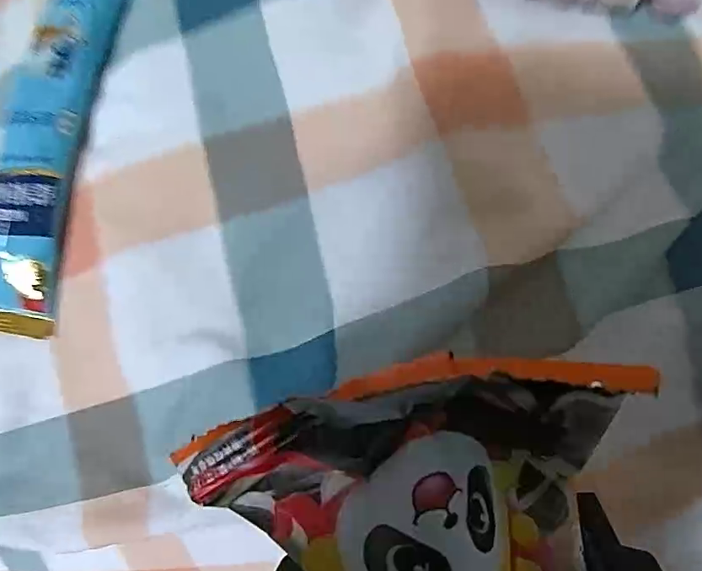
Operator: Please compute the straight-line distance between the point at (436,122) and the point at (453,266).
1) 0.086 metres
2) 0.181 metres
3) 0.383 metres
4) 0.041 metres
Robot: 4
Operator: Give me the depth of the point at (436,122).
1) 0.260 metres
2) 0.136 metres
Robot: 2
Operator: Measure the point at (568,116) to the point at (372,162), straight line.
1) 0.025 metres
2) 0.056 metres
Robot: 2
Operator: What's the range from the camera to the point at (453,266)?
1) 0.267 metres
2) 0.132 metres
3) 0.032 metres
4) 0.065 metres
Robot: 2
